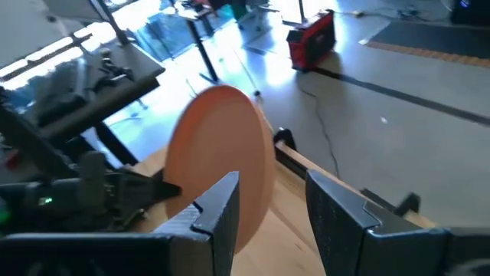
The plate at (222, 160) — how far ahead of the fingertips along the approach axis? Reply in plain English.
Depth-wise, along the approach, the plate at (222, 160) lies in front of the fingers by 6.7 inches.
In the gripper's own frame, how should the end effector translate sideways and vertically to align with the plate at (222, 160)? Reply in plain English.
Aligning the claw with the plate at (222, 160) in the gripper's frame takes 1.7 inches to the left and 2.8 inches down.
